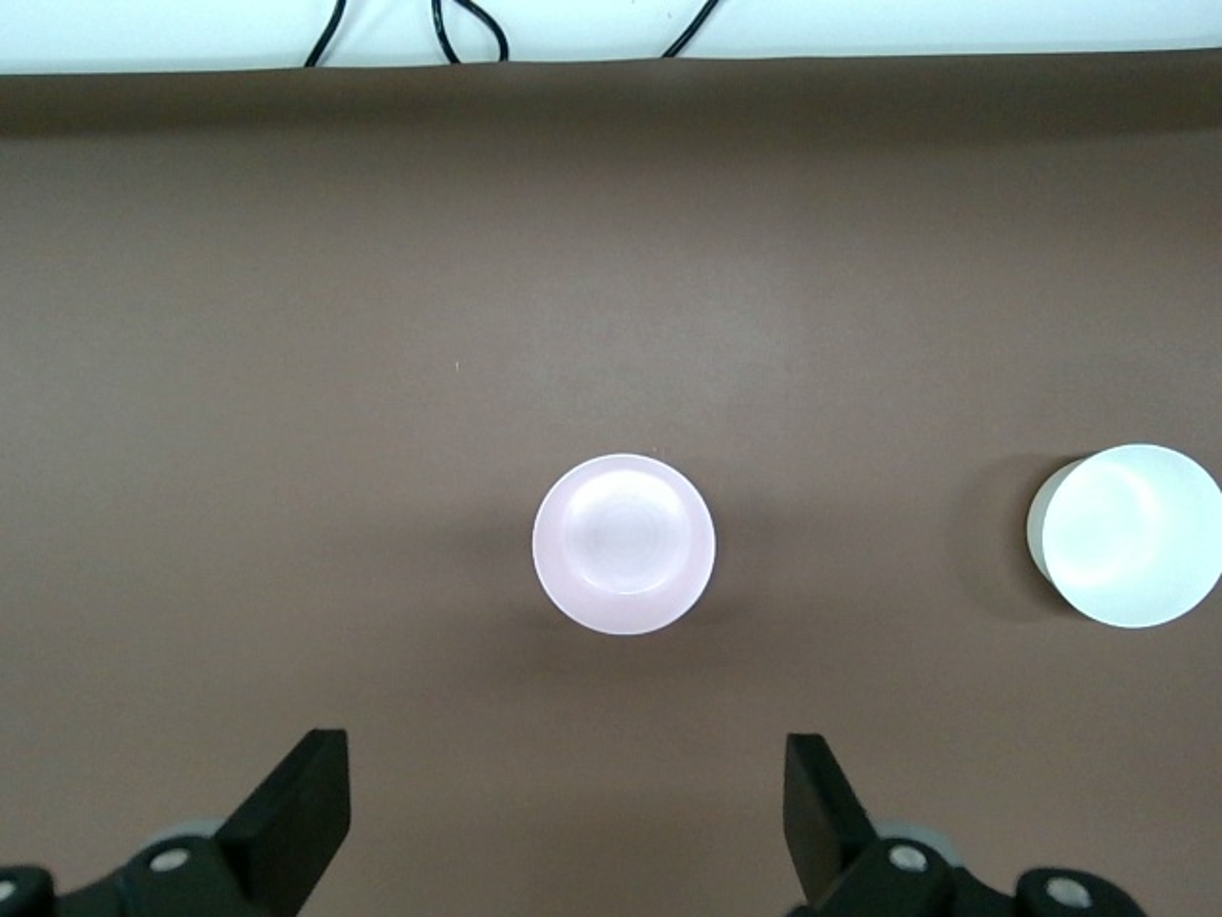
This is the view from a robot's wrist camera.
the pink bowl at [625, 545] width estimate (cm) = 12
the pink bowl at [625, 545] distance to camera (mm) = 526
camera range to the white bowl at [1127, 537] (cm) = 50
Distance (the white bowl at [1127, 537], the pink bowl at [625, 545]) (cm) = 34
